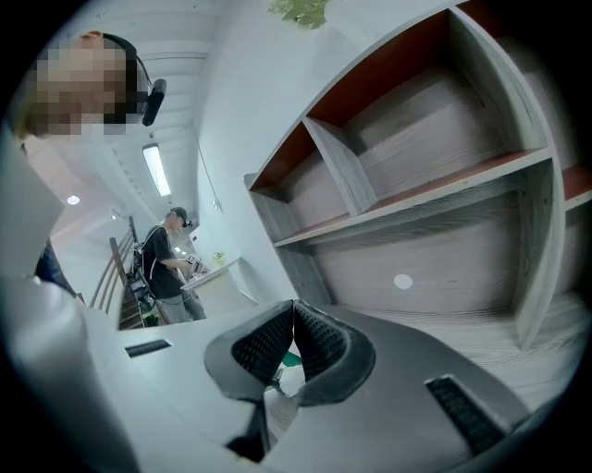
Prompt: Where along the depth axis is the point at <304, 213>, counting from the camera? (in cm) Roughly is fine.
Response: 49

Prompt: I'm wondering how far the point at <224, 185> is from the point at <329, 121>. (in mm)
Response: 999

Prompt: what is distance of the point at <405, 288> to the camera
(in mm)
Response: 309

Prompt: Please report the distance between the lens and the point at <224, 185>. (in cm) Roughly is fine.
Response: 100

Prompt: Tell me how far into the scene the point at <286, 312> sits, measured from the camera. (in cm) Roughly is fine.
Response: 10

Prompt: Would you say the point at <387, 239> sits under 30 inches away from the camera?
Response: Yes

